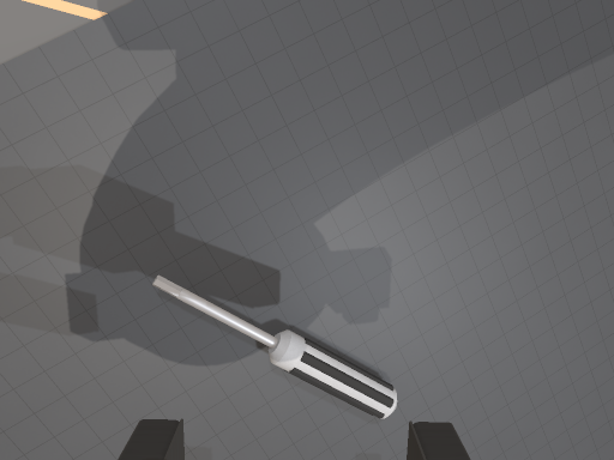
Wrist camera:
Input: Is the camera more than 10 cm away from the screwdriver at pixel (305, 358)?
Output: yes
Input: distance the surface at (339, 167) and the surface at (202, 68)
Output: about 6.4 cm
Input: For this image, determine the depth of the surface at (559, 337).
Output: about 23.1 cm
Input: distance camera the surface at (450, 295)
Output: about 20.9 cm
